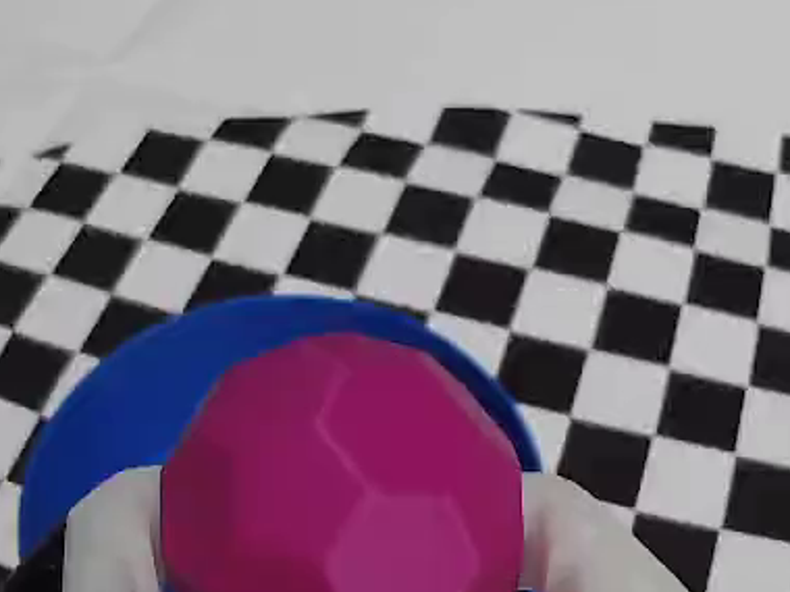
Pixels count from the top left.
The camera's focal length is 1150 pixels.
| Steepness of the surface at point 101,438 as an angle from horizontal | 85° |
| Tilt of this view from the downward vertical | 40° |
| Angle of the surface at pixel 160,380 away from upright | 4° |
